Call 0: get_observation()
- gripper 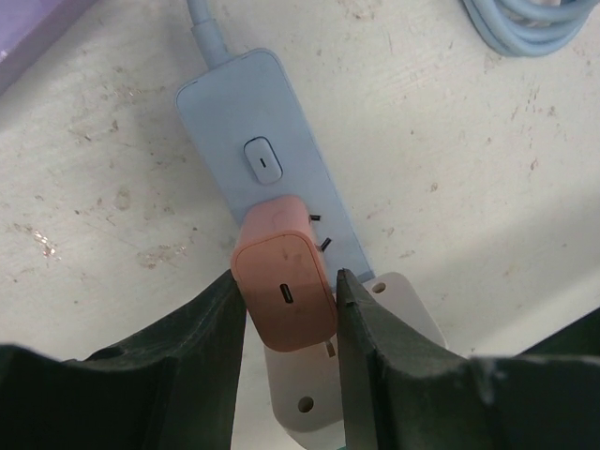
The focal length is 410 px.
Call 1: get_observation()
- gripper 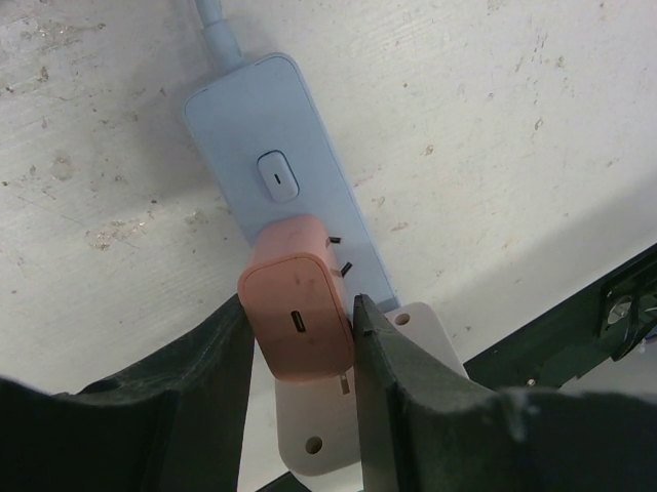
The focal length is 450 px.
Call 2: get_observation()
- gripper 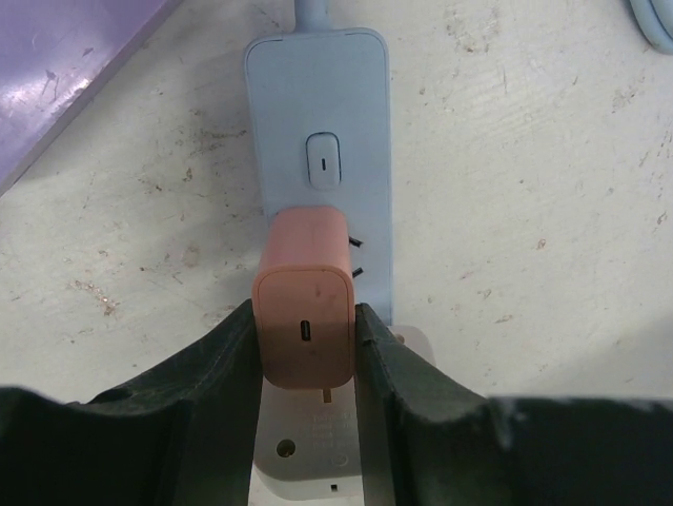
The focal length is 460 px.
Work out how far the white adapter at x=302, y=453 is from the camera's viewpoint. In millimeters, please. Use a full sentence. From the viewpoint of this photo, the white adapter at x=302, y=453 is 137 mm away.
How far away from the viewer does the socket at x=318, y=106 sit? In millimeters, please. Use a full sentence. The camera is separated from the socket at x=318, y=106 by 139 mm.
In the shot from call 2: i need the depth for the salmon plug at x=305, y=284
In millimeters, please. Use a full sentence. Looking through the camera, the salmon plug at x=305, y=284 is about 122 mm away.
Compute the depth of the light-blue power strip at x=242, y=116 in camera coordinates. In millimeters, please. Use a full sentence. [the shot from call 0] The estimated depth of the light-blue power strip at x=242, y=116 from the camera is 151 mm.
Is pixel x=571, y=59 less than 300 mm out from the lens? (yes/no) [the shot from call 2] Yes
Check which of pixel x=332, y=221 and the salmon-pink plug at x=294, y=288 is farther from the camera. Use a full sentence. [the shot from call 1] Of pixel x=332, y=221 and the salmon-pink plug at x=294, y=288, the one with the larger depth is pixel x=332, y=221.
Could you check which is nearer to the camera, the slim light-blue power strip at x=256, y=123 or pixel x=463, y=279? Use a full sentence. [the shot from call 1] Weighing the slim light-blue power strip at x=256, y=123 against pixel x=463, y=279 for camera distance, the nearer is the slim light-blue power strip at x=256, y=123.
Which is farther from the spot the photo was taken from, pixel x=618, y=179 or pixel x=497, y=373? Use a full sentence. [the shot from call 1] Ranking pixel x=618, y=179 and pixel x=497, y=373 by depth, the farther comes out as pixel x=497, y=373.
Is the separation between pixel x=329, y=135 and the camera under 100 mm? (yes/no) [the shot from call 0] No
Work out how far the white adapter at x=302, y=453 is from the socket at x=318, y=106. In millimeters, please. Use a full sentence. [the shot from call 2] The real-world distance between the white adapter at x=302, y=453 and the socket at x=318, y=106 is approximately 105 mm.
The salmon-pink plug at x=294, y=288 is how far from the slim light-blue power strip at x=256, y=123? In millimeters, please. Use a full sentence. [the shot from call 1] The straight-line distance between the slim light-blue power strip at x=256, y=123 and the salmon-pink plug at x=294, y=288 is 60 mm.
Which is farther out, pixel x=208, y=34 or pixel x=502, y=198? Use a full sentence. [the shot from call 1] Comparing how far pixel x=208, y=34 and pixel x=502, y=198 are from the camera, the farther is pixel x=502, y=198.
